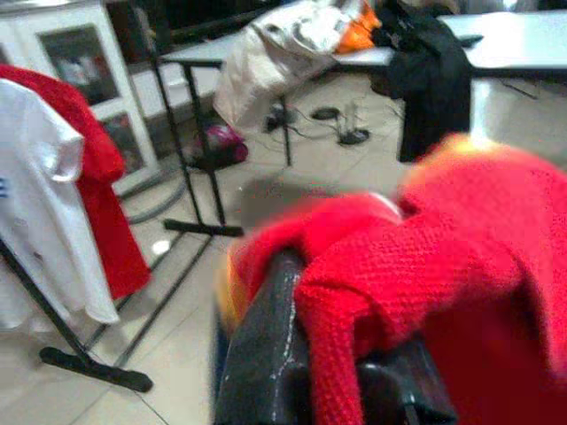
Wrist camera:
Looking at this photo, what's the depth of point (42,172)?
approx. 0.674 metres
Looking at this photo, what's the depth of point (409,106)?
approx. 0.811 metres
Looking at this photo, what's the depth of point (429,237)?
approx. 0.062 metres
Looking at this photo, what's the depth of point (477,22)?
approx. 1.035 metres
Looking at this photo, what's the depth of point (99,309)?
approx. 0.872 metres
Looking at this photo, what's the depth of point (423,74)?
approx. 0.759 metres
